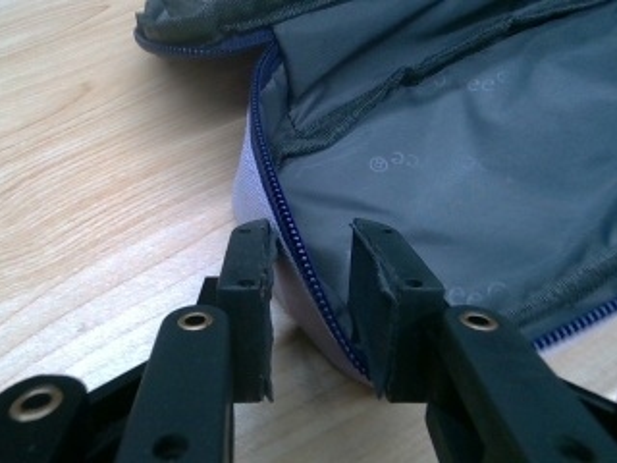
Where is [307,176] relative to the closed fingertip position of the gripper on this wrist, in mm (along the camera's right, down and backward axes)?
(0, -25, -19)

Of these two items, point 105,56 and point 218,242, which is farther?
point 105,56

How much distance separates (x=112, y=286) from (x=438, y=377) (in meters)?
0.10

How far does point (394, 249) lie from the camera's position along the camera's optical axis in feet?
0.29

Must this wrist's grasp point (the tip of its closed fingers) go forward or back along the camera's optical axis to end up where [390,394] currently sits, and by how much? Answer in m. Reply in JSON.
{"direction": "back", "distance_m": 0.034}

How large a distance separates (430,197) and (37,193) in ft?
0.45

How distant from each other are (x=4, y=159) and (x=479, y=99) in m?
0.18

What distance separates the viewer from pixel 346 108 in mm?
149

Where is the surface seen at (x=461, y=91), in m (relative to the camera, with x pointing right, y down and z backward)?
(0.055, -0.051, -0.156)

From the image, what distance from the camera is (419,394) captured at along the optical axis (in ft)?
0.26

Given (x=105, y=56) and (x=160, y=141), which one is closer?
(x=160, y=141)

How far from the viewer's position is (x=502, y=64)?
0.540 ft

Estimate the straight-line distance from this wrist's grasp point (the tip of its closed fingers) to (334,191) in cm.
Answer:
2.6

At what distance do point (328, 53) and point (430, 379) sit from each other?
4.17 inches

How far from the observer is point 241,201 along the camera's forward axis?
0.389 feet

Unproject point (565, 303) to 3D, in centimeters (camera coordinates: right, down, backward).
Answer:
(6.0, 1.7, -10.3)

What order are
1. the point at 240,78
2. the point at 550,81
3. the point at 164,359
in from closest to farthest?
the point at 164,359
the point at 550,81
the point at 240,78

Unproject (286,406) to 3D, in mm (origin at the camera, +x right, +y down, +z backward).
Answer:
(-6, 46, -109)

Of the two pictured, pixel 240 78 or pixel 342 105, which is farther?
pixel 240 78

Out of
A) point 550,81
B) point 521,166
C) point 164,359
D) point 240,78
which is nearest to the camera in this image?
point 164,359

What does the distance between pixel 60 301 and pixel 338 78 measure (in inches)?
4.68

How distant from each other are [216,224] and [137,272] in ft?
0.10

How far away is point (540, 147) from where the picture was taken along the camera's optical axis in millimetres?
138

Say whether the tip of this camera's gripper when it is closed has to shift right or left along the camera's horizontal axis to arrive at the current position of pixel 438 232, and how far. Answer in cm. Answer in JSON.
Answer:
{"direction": "right", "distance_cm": 3.6}

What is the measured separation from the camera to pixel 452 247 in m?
0.12

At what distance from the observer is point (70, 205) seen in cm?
14.4

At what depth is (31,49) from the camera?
0.644ft
